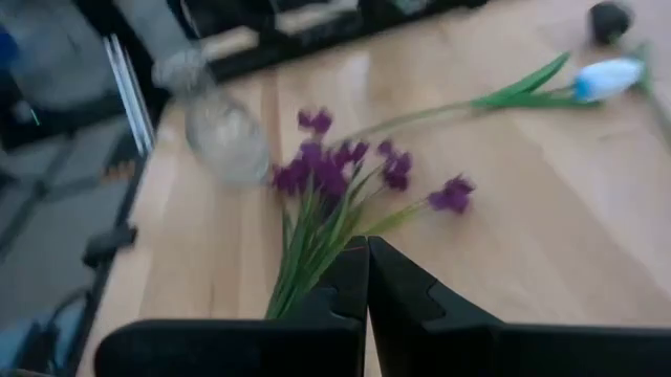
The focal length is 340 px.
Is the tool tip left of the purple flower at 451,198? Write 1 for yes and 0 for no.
1
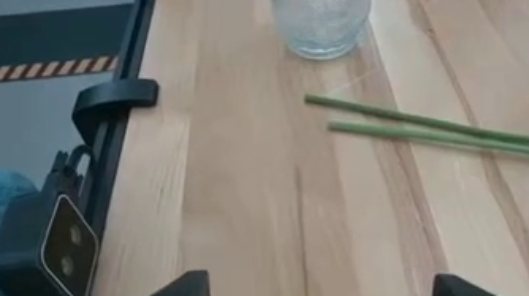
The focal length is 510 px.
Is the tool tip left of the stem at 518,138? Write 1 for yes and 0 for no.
1
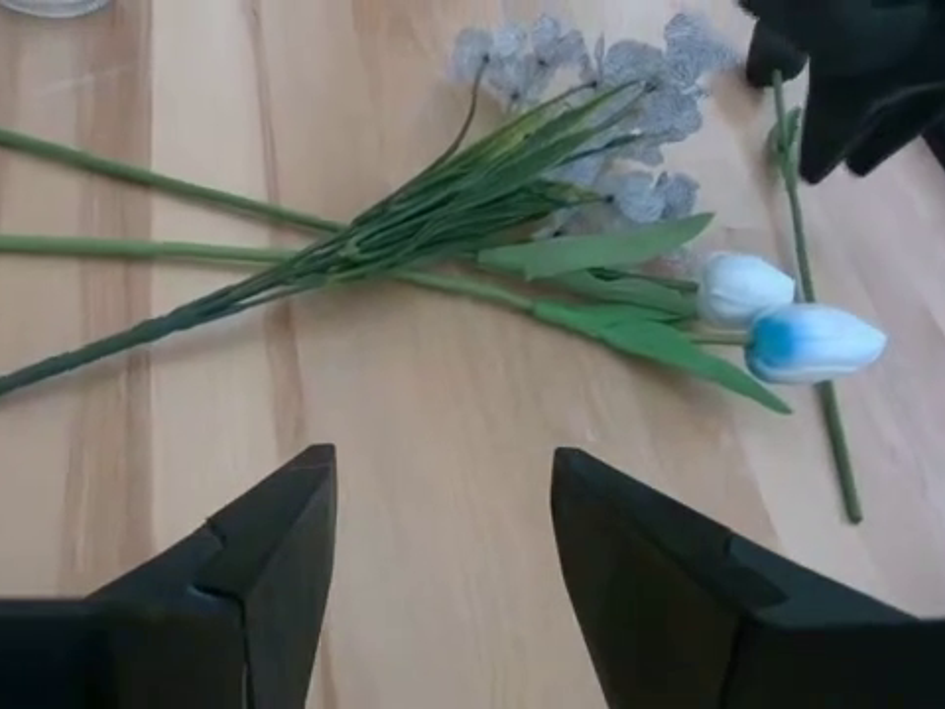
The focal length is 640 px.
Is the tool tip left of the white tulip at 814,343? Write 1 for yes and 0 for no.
1
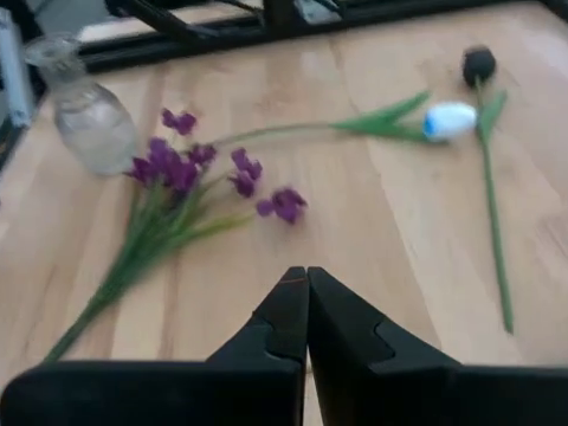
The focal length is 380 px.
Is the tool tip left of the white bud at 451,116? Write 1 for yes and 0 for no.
1
